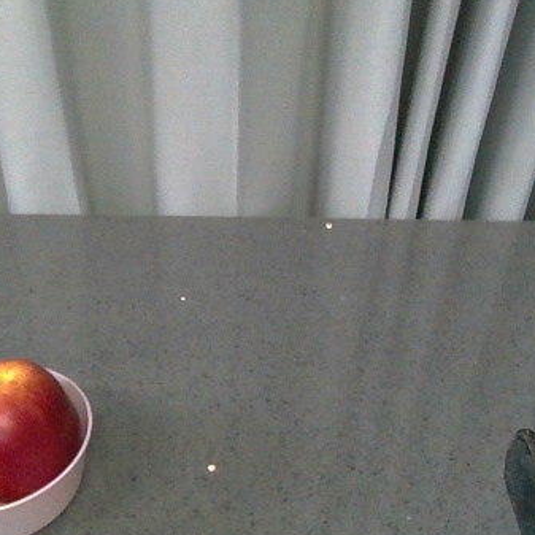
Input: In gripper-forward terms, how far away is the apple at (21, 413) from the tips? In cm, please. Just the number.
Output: 19.1
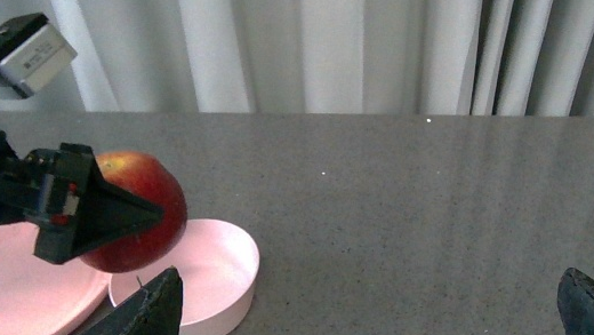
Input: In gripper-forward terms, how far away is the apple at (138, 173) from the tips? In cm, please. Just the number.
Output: 18.5
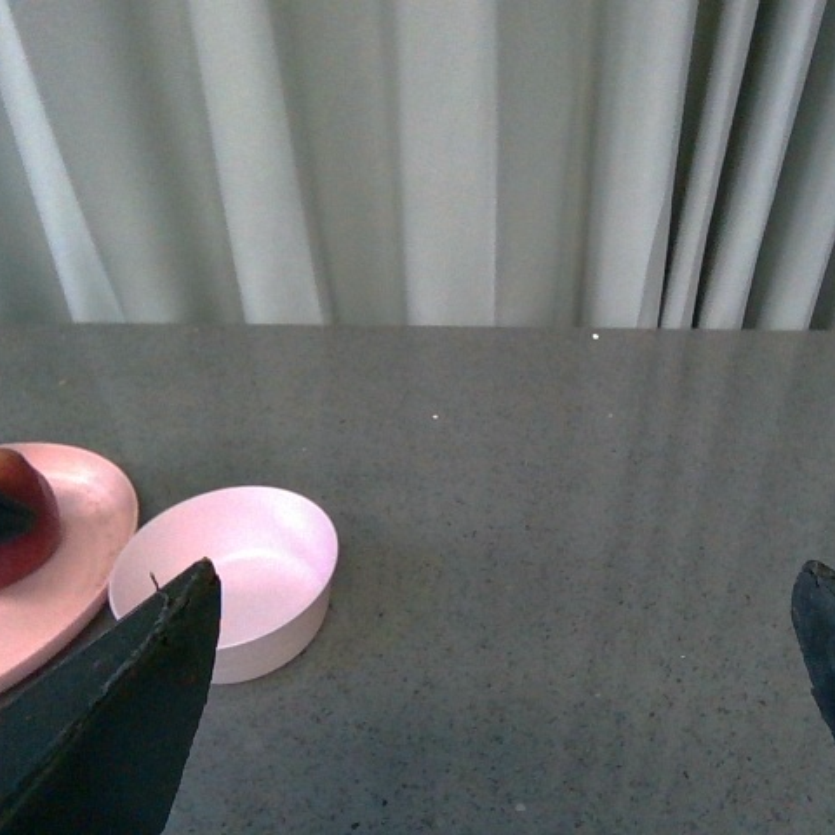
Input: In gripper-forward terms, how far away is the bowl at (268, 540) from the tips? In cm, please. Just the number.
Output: 25.9
